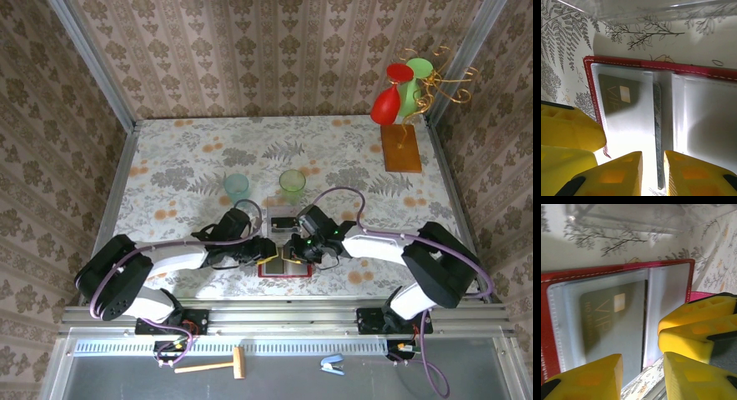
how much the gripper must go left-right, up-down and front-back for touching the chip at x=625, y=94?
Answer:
Left: 19 millimeters, up: 27 millimeters and forward: 32 millimeters.
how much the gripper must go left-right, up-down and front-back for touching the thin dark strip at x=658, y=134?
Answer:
Right: 3 millimeters, up: 5 millimeters and forward: 16 millimeters.
